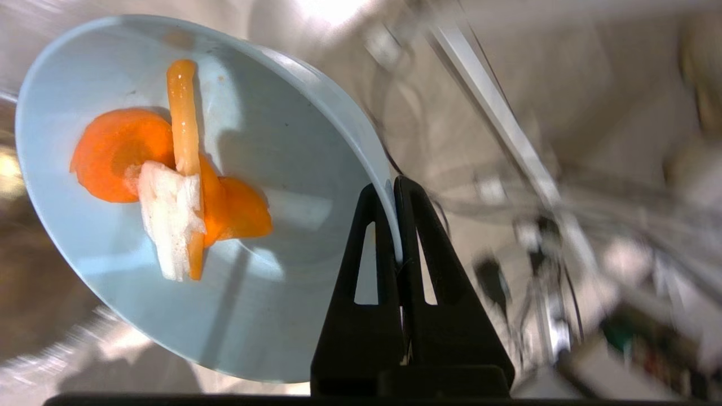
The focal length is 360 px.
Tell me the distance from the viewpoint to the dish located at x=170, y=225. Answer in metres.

0.122 m

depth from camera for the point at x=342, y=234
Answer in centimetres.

14.9 cm

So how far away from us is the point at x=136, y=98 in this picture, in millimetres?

110 mm

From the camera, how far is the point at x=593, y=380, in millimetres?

905 mm

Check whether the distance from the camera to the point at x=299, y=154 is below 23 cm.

yes

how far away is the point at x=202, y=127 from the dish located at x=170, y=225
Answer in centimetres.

3.6 cm

